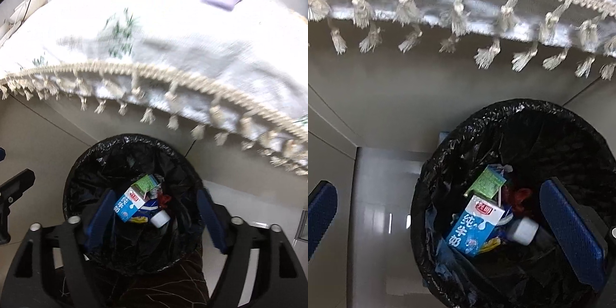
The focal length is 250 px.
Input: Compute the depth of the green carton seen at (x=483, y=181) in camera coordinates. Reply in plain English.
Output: The camera is 46.8 cm from the green carton seen at (x=483, y=181).
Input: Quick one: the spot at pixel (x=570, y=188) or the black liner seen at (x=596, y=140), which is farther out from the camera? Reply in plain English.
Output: It would be the spot at pixel (x=570, y=188).
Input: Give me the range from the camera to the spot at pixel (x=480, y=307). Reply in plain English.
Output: 25.9 cm from the camera.
